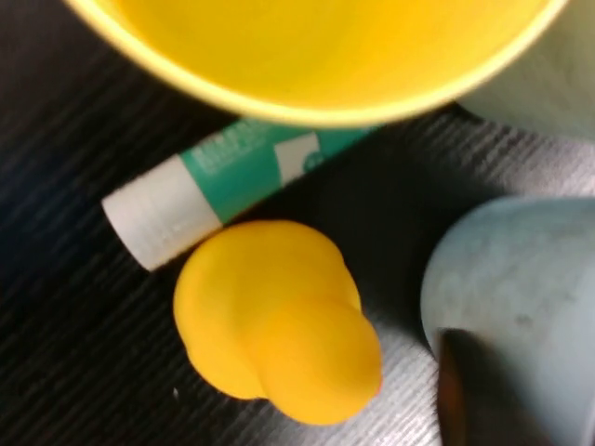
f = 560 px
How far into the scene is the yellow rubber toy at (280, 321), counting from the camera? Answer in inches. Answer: Roughly 4.7 inches from the viewpoint.
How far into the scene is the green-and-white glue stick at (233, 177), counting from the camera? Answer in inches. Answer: Roughly 5.1 inches from the viewpoint.
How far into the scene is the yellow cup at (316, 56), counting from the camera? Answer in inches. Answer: Roughly 5.5 inches from the viewpoint.
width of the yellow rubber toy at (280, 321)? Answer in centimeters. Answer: My estimate is 4.3 centimeters.
